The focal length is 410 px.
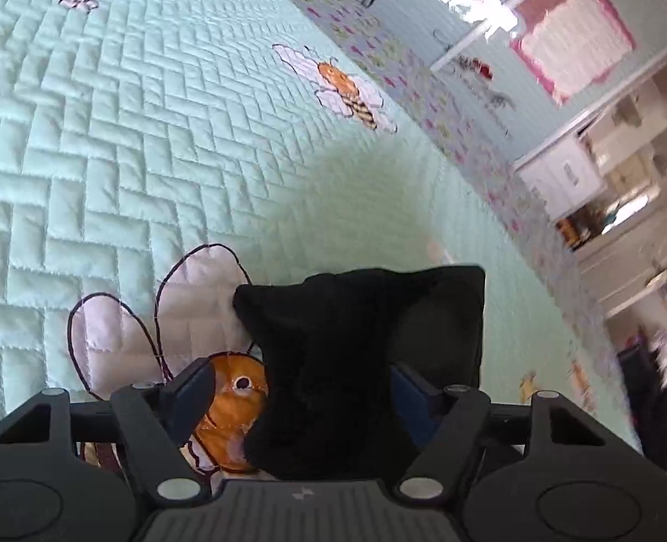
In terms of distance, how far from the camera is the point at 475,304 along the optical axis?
207 mm

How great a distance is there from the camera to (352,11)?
2.902 feet

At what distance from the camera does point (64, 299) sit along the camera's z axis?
124mm

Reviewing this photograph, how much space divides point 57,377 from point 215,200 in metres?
0.12

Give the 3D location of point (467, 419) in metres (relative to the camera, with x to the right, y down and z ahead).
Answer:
(0.031, 0.034, 0.087)

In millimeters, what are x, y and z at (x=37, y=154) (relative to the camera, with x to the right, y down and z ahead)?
(-126, -51, 139)

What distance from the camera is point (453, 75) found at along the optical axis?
1.93 meters

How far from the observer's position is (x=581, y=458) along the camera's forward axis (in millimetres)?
63

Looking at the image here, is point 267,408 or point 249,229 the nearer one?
point 267,408

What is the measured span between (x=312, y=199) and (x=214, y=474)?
18.5cm

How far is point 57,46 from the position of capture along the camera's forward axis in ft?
0.56

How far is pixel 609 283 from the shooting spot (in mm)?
2413

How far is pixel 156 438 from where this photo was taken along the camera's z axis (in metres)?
0.07

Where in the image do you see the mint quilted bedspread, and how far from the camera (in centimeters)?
(21, 138), 13.5 centimeters

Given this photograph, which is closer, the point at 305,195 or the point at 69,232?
the point at 69,232

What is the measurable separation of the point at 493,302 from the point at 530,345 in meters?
0.09

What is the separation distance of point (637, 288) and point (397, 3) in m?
2.22

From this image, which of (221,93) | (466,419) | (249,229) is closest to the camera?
(466,419)
